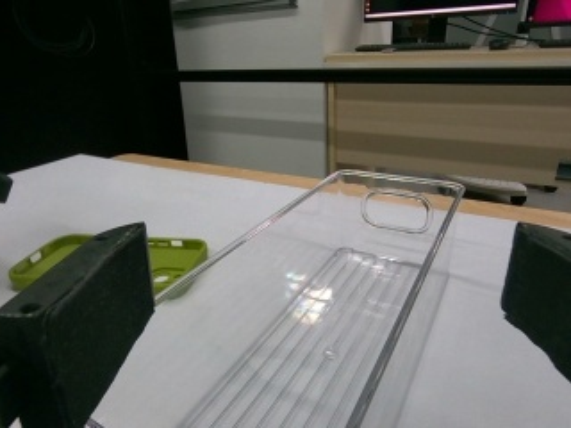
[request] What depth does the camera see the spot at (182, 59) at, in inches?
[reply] 69.2in
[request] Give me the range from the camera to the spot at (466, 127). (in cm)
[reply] 131.3cm
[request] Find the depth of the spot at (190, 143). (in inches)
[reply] 76.8in
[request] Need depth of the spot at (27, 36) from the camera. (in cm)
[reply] 132.0cm
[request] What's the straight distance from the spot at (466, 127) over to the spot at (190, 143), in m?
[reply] 1.272m
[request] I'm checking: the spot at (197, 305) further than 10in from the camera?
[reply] no
